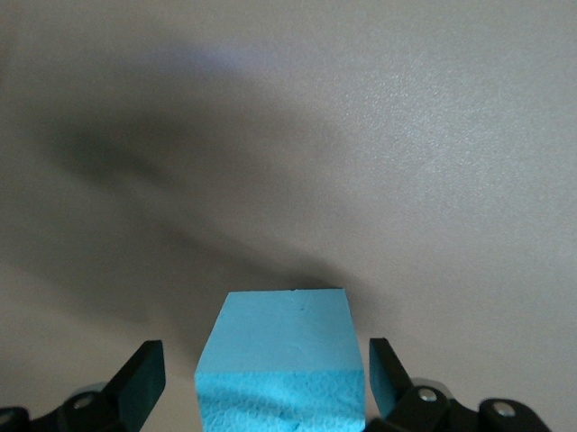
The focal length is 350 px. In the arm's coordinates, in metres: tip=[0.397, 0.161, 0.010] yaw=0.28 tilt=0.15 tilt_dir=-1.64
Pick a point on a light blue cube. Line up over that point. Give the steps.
Light blue cube: at (280, 346)
Going straight down, the gripper lands at: (267, 344)
Error right in the picture ≈ 0.009 m
Error up in the picture ≈ 0.020 m
Picture right, in the arm's axes = (cos(yaw), sin(yaw)) = (cos(0.28), sin(0.28)) = (0.961, 0.276)
Picture up, in the arm's axes = (-sin(yaw), cos(yaw)) = (-0.276, 0.961)
Move = error right · picture right + error up · picture up = 0.009 · (0.961, 0.276) + 0.020 · (-0.276, 0.961) = (0.003, 0.022) m
New position = tip + move = (0.397, 0.161) + (0.003, 0.022) = (0.400, 0.183) m
Length of the move = √(0.003² + 0.022²) = 0.022 m
Lined up to begin with (within 0.02 m)? 0.022 ≥ 0.02, so no
